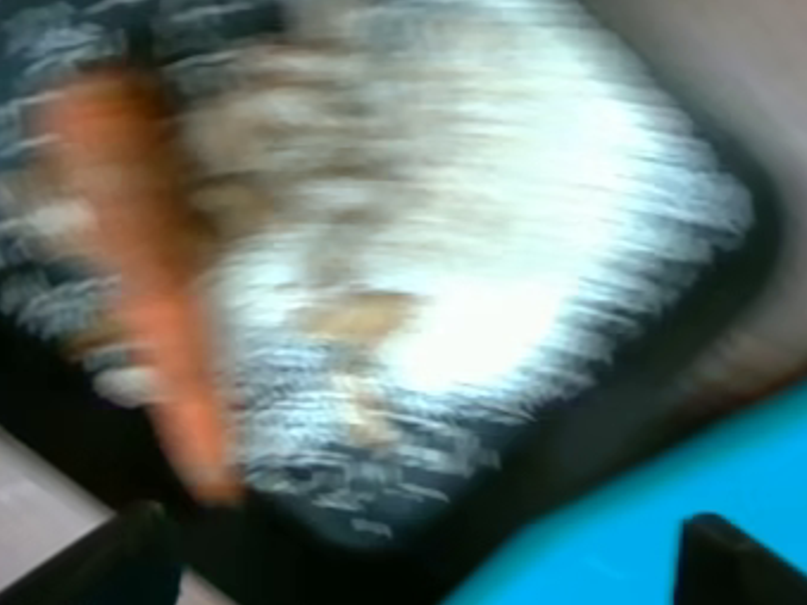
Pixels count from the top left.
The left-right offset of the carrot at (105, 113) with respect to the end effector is 7.6 cm to the left.
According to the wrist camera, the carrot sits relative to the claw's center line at 2.5 cm up.
